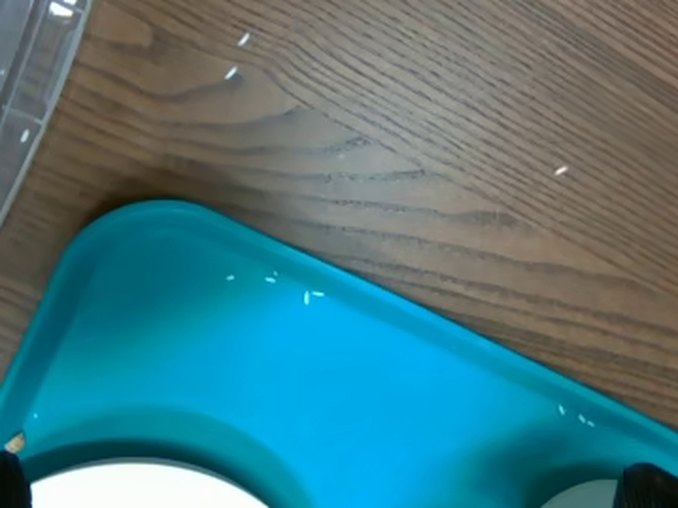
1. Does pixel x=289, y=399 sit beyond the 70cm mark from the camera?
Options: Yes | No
No
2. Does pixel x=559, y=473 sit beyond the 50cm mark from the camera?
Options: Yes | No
No
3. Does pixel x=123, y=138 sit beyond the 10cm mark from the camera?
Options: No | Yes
Yes
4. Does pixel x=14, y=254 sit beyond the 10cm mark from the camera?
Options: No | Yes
Yes
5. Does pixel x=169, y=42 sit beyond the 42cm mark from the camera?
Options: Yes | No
No
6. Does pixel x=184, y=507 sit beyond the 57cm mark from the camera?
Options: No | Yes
No
